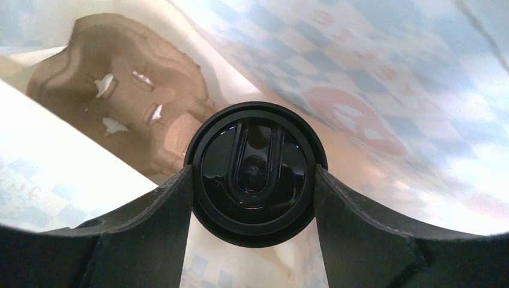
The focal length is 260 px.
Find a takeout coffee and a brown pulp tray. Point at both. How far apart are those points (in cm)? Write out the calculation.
Takeout coffee: at (254, 150), depth ≈ 15.4 cm
Brown pulp tray: at (120, 60), depth ≈ 21.9 cm
Difference in the image plane ≈ 13.7 cm
Depth difference = 21.9 − 15.4 = 6.5 cm
Distance = √(difference in the image plane² + depth difference²) = √(13.7² + 6.5²) = 15.2 cm
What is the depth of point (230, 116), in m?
0.151
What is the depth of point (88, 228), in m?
0.066
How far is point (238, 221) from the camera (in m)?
0.147
